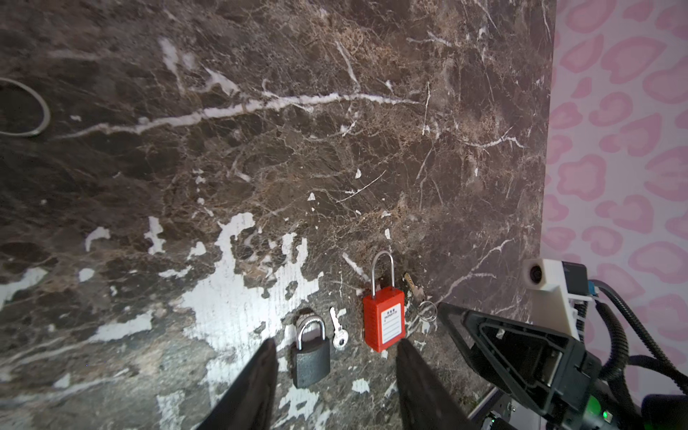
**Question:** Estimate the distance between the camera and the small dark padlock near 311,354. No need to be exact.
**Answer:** Approx. 19 centimeters

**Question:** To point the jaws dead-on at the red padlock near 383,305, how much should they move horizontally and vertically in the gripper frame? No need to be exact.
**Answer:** Right 5 centimeters, down 8 centimeters

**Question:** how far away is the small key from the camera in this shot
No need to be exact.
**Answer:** Approx. 22 centimeters

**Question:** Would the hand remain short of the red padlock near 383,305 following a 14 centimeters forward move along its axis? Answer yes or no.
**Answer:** No

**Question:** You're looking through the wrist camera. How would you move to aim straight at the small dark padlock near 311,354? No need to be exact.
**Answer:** Left 2 centimeters, down 9 centimeters

